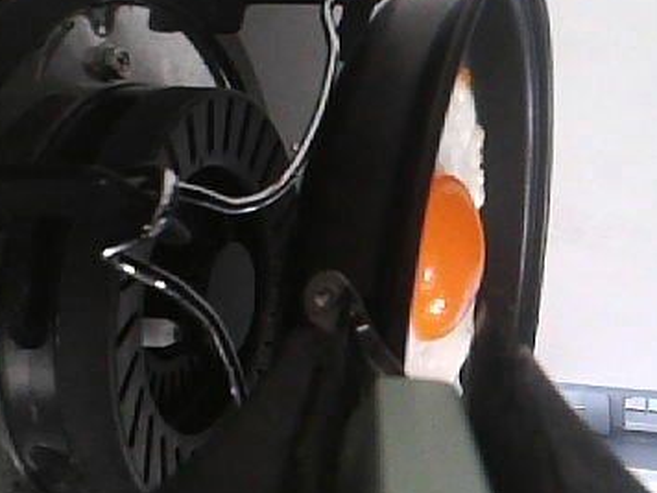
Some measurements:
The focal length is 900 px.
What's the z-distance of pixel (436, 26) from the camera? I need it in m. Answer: About 0.174 m.
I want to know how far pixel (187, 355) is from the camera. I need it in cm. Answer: About 24.4 cm.
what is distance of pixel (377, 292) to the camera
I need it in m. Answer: About 0.150 m.
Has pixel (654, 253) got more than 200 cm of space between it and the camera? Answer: No.
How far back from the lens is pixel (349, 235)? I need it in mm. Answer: About 157 mm.
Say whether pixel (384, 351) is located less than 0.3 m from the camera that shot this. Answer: Yes.
